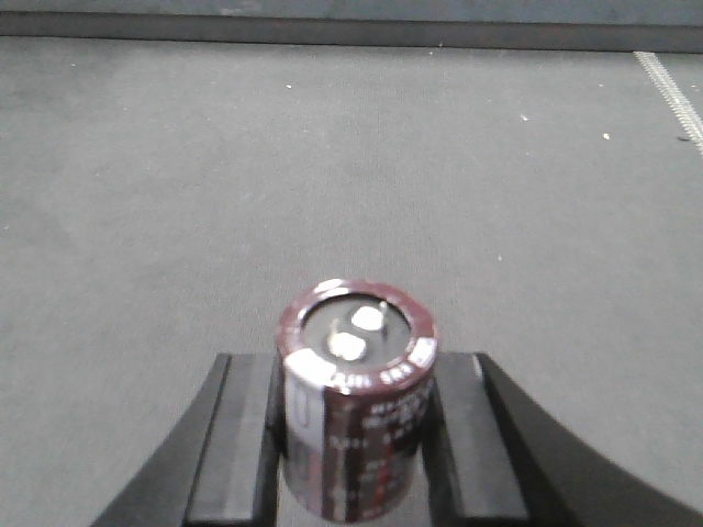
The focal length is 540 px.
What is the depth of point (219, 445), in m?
0.085
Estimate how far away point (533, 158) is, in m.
0.638
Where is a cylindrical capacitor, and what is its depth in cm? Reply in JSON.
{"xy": [357, 343], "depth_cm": 9.6}
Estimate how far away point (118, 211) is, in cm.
58.1
